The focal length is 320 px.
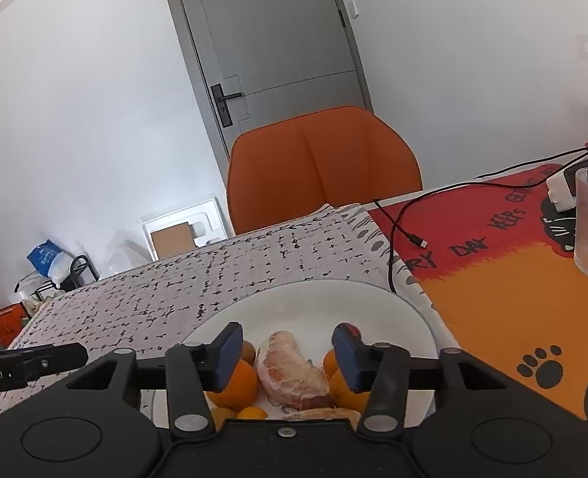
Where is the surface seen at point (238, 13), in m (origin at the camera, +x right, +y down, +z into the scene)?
(-0.278, -1.184, 1.366)

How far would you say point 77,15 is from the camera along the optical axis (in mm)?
1205

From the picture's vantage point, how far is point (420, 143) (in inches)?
48.84

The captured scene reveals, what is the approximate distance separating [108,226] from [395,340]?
1.924 meters

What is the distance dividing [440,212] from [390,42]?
1.065m

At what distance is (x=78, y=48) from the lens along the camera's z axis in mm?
1294

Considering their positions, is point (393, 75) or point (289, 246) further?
point (393, 75)

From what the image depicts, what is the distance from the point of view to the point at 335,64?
1.533 meters

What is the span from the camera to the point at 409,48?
3.340ft

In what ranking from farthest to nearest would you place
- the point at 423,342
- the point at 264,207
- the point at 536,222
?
the point at 264,207 > the point at 536,222 > the point at 423,342

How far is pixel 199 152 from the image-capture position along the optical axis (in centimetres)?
164.2

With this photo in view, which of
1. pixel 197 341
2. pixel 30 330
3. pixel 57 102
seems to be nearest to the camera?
pixel 197 341

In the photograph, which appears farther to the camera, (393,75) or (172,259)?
(393,75)

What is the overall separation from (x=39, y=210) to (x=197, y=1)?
1.592 metres

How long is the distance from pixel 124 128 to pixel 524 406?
1894mm

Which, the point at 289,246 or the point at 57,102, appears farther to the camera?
the point at 57,102

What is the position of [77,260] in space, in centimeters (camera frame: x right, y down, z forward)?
(-137.2, 12.3, 171.5)

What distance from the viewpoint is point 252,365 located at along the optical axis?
244 mm

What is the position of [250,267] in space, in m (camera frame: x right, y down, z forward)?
(-0.058, 0.038, 0.427)

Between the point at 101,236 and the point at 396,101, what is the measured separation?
180.4 cm

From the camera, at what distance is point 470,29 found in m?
0.645

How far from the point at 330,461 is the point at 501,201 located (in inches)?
19.98

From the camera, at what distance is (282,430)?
0.054 m
